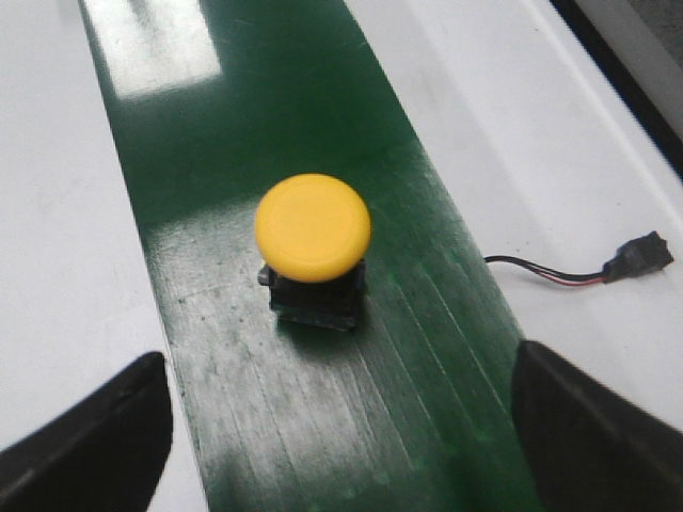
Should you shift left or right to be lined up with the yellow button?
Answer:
left
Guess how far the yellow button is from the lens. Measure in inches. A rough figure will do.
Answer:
6
